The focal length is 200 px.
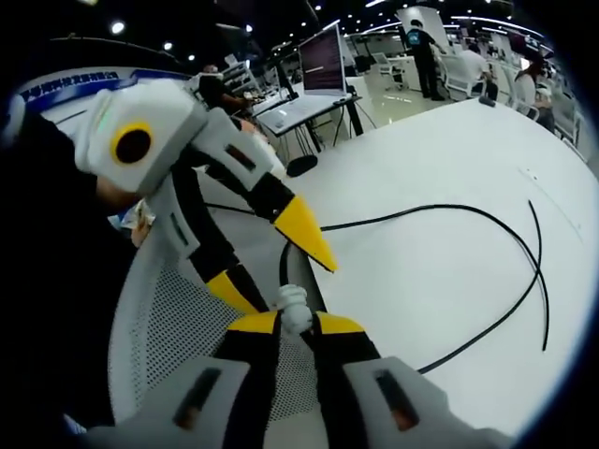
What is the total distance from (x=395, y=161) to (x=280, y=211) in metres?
0.431

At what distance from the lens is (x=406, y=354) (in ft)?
0.592

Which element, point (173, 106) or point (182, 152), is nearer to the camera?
point (173, 106)

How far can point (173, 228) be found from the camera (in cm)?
11.6

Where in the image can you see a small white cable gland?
(295, 307)

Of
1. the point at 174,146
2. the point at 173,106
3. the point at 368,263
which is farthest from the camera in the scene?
the point at 368,263

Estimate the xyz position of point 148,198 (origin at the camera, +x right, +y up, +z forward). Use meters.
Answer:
(-0.113, 0.021, 0.115)

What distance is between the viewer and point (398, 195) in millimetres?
357

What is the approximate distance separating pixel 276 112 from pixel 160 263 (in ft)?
2.261

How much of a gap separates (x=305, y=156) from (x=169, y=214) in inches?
20.16

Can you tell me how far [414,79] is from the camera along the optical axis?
2681 millimetres

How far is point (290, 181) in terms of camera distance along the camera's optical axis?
21.74 inches

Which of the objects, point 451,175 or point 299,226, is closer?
point 299,226

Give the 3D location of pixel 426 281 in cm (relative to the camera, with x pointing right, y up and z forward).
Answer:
(18.1, -7.7, 23.1)

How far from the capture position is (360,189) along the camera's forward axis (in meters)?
0.414

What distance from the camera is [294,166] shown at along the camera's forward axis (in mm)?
567

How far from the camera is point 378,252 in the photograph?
29.8 centimetres

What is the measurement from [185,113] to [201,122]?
0.057 feet
